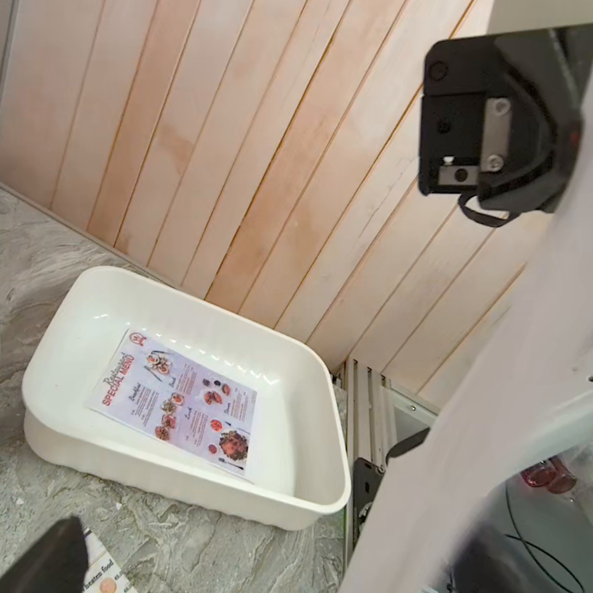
Prompt: What's the physical length of the tray in m? Use a full sentence.
Response: The span of the tray along its longest direction is 0.35m.

